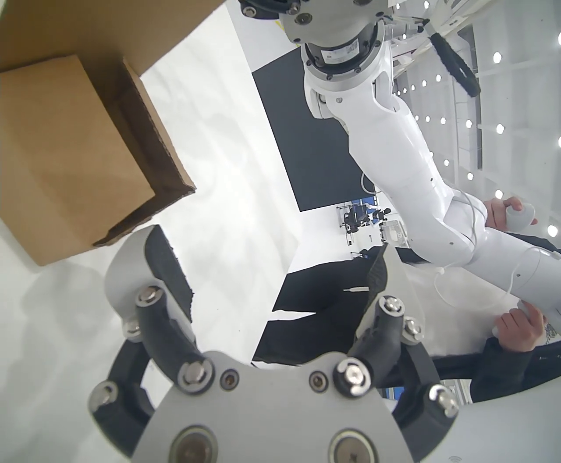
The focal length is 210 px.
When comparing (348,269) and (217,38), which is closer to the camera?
(217,38)

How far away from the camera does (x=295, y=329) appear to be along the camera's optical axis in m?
0.733

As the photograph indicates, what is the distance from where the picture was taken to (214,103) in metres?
0.334

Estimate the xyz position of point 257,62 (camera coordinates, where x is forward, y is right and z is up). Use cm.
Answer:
(233.1, -18.6, 198.3)

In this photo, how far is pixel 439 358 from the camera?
0.512 meters

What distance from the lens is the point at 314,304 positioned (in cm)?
76.6

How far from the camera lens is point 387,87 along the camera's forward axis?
225mm

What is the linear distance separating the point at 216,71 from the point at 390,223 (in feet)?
23.115

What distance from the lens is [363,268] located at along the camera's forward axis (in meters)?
0.701

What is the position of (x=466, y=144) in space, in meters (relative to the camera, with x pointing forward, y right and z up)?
(5.127, 5.039, 2.344)

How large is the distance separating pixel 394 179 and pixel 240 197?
0.769ft

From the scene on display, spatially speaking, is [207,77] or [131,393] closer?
[131,393]

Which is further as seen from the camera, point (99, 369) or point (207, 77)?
point (207, 77)

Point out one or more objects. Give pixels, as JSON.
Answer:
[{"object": "carton", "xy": [65, 154]}]

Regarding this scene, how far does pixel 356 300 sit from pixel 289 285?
265mm

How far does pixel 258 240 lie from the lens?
38.6 cm

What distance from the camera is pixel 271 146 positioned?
0.510 metres

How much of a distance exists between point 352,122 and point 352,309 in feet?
1.853
